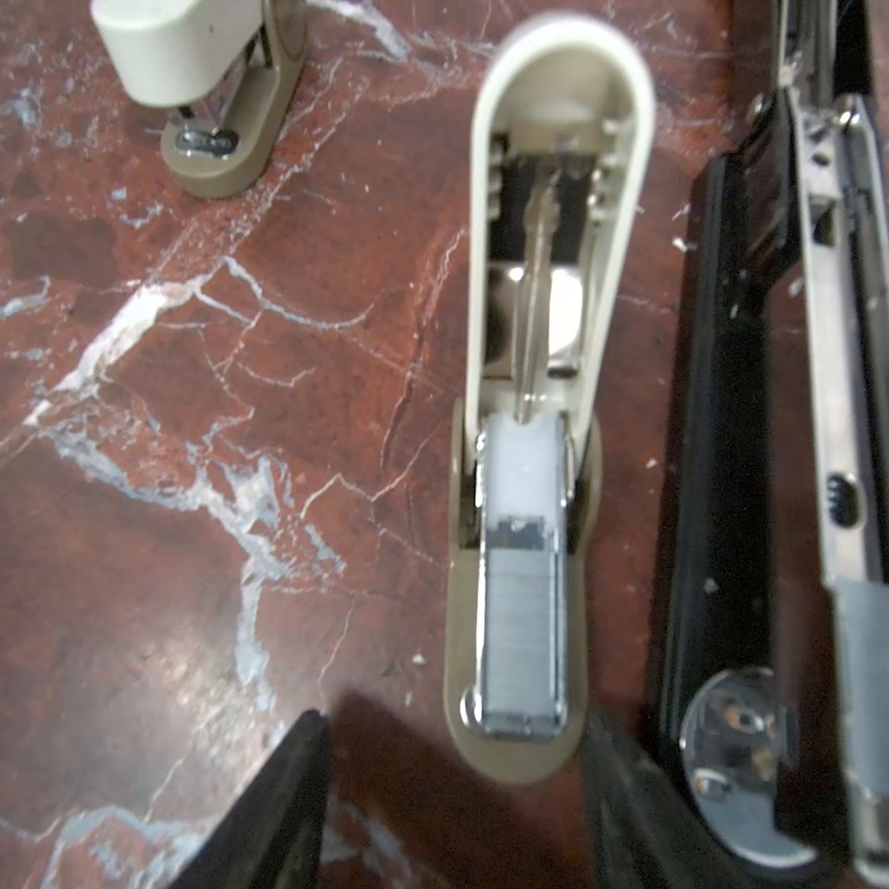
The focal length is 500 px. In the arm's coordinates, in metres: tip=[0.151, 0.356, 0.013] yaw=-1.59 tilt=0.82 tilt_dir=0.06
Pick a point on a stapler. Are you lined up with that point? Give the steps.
Stapler: at (208, 60)
Spot straight below the gripper: (445, 729)
Error right in the image ~ -0.053 m
Error up in the image ~ 0.137 m
Image right, in the arm's axes = (cos(yaw), sin(yaw)) = (cos(-1.59), sin(-1.59)) = (-0.019, -1.000)
Image up, in the arm's axes = (-sin(yaw), cos(yaw)) = (1.000, -0.019)
Move = error right * image right + error up * image up = -0.053 * (-0.019, -1.000) + 0.137 * (1.000, -0.019) = (0.138, 0.050) m
New position = tip + move = (0.151, 0.356) + (0.138, 0.050) = (0.289, 0.406) m
Distance to move = sqrt(0.138**2 + 0.050**2) = 0.147 m
Lined up (within 0.02 m)? 0.147 >= 0.02, so no
